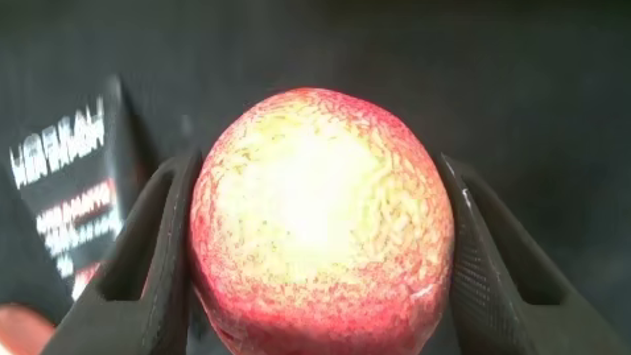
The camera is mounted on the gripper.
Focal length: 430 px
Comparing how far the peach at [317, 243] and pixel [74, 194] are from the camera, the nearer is the peach at [317, 243].
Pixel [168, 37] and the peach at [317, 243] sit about 13 cm from each other.
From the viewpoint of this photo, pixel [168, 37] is 18 cm away.
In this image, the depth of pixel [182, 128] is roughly 19 cm.
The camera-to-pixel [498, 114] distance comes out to 19 cm.
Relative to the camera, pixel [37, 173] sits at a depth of 19 cm.
